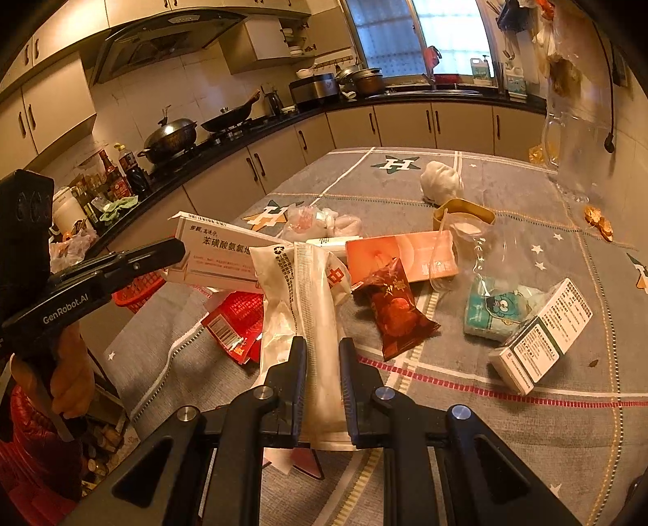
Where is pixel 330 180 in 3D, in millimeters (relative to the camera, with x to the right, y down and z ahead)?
(13, -160, 466)

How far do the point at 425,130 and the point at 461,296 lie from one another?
144.0 cm

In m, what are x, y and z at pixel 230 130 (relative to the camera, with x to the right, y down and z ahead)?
(-0.501, -0.730, 1.166)

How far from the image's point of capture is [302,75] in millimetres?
1413

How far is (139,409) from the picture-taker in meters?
0.17

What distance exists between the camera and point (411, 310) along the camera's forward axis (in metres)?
0.17

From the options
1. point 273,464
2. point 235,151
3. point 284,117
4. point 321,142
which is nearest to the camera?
point 273,464

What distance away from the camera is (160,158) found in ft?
3.22

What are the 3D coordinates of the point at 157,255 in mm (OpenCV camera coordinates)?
(-114, -7, 145)

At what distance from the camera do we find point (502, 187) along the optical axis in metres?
0.33

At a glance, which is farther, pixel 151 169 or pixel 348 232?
pixel 151 169

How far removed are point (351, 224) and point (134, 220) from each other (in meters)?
0.85

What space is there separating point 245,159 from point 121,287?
3.706ft

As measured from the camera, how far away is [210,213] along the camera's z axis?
3.272 ft

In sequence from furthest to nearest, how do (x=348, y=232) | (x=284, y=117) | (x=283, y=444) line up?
(x=284, y=117)
(x=348, y=232)
(x=283, y=444)

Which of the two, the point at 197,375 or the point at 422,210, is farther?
the point at 422,210

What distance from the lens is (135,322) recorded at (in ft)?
0.92

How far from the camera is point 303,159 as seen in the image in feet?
4.71

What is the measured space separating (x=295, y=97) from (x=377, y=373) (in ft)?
6.25

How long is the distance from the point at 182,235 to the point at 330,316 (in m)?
0.12

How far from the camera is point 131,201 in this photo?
0.76 m

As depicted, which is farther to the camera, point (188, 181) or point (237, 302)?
point (188, 181)

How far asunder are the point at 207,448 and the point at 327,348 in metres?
0.07
